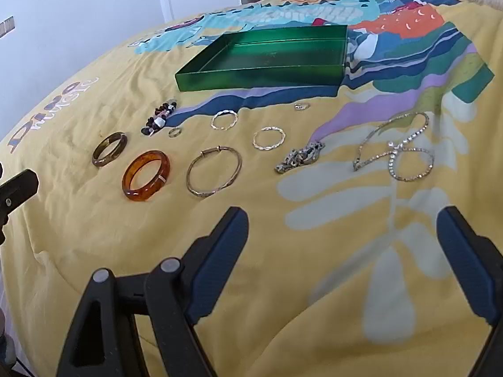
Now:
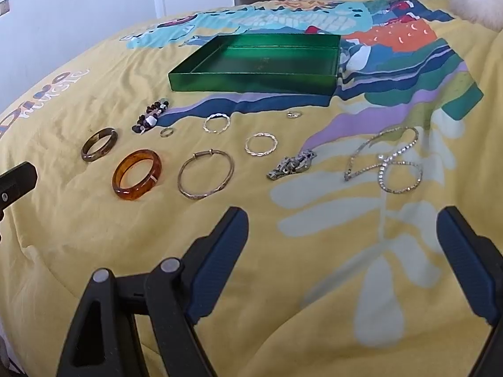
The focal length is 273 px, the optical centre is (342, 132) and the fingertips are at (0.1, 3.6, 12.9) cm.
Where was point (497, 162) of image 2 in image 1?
out of view
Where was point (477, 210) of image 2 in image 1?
[491, 195]
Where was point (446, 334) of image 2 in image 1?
[461, 329]
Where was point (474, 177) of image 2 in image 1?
[487, 160]
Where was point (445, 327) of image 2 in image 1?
[459, 321]
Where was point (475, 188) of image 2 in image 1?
[489, 171]
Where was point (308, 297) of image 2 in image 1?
[315, 291]
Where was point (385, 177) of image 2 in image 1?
[395, 165]
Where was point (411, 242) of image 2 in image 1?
[422, 230]
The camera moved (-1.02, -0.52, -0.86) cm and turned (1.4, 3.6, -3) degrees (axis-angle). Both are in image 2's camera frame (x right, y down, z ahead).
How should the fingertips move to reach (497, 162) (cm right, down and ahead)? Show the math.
In image 1: out of view, so can't triangulate
Depth ≈ 21.2 cm
Right of the camera ≈ 13.6 cm
Down from the camera ≈ 2.6 cm
Offset = (right, down, depth) − fingertips = (13.6, 2.6, 21.2) − (0.1, 3.6, 12.9) = (13.5, -1.0, 8.3) cm
Would closing now pinch that exact spot? no
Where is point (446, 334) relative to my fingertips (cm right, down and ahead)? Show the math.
In image 1: (461, 329)
Lens distortion: too large to triangulate
Depth ≈ 13.7 cm
Right of the camera ≈ 7.0 cm
Down from the camera ≈ 13.7 cm
Offset = (right, down, depth) − fingertips = (7.0, 13.7, 13.7) − (0.1, 3.6, 12.9) = (6.9, 10.1, 0.8) cm
Would closing now pinch that exact spot? no
